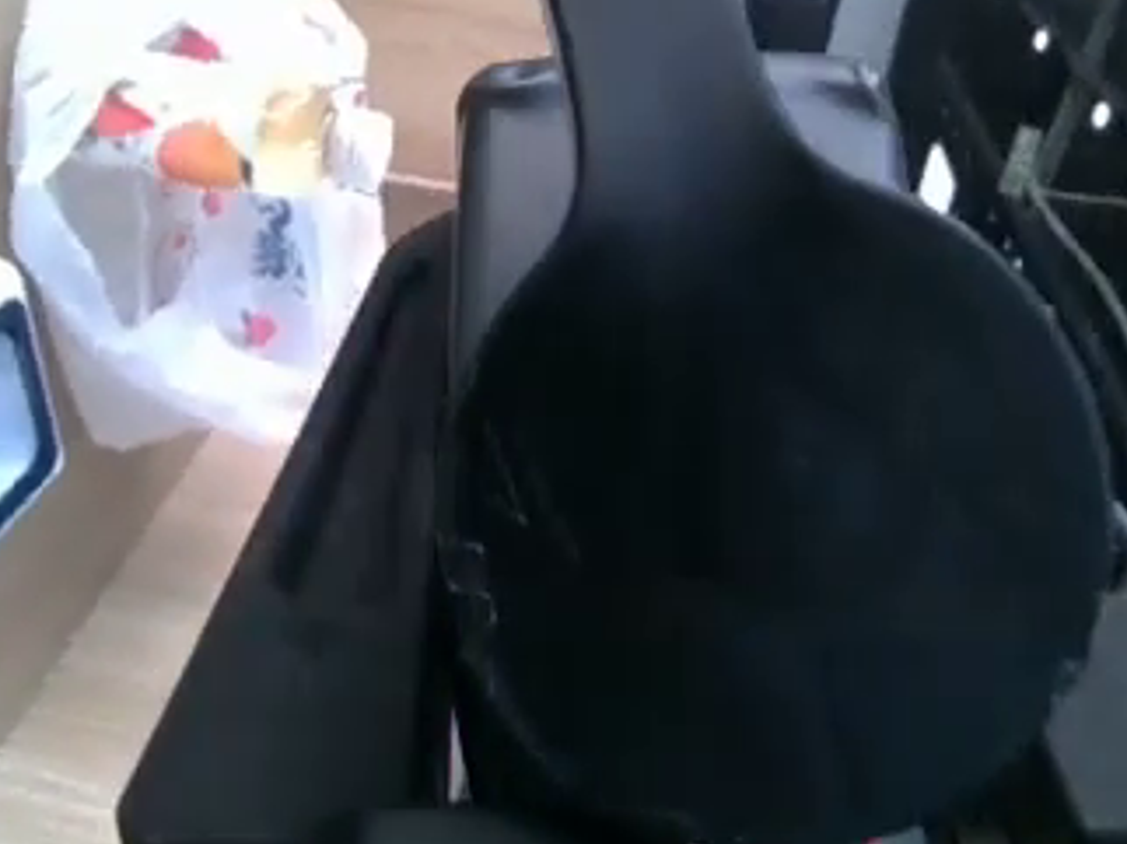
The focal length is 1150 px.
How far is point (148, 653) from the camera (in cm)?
71.2
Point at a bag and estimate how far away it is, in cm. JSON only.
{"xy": [201, 138], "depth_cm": 55.7}
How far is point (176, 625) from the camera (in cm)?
73.3
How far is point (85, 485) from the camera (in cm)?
70.5
